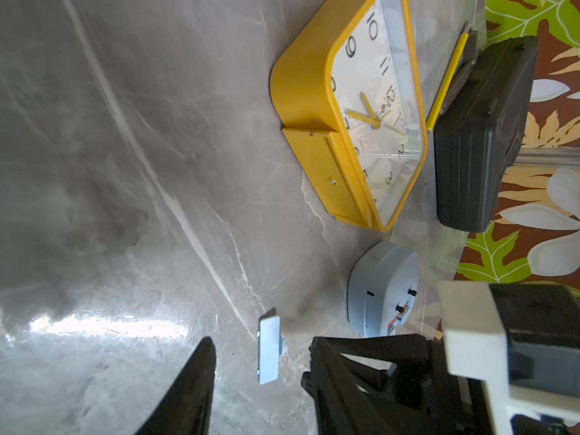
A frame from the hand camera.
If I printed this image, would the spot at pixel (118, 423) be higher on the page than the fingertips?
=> No.
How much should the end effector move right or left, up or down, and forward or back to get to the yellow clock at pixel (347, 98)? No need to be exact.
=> Relative to the jaws and in their own frame, the yellow clock at pixel (347, 98) is 53 millimetres to the right, 80 millimetres up and 105 millimetres forward.
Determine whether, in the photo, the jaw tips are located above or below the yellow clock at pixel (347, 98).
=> The jaw tips appear below the yellow clock at pixel (347, 98) in the photo.
